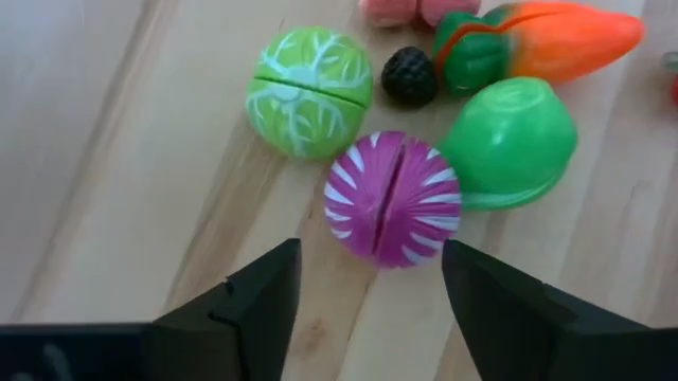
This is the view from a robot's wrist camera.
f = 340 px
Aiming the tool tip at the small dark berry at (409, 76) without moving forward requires nineteen millimetres right and fifty-three millimetres up.
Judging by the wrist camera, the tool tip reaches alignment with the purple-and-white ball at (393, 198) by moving up.
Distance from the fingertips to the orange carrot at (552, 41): one hundred seventeen millimetres.
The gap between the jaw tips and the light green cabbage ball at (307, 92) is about sixty millimetres.
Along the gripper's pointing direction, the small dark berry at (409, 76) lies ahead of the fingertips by sixty-one millimetres.
